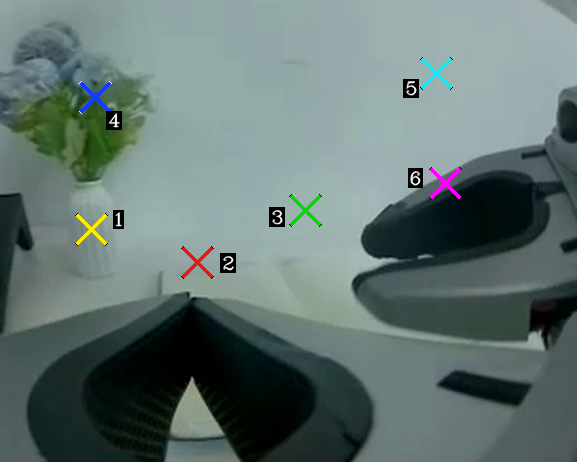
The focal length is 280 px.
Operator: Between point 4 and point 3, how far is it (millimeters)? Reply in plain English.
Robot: The distance of point 3 from point 4 is about 421 mm.
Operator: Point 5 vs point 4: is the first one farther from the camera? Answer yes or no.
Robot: yes
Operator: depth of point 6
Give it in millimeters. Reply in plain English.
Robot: The distance between the lens and point 6 is 179 mm.
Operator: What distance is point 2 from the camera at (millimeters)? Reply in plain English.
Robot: Seen from the camera, point 2 lies at a depth of 385 mm.
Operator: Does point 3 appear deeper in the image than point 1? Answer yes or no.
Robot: yes
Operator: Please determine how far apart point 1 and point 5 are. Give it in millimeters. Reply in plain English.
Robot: As the crow flies, point 1 to point 5 is 707 mm.
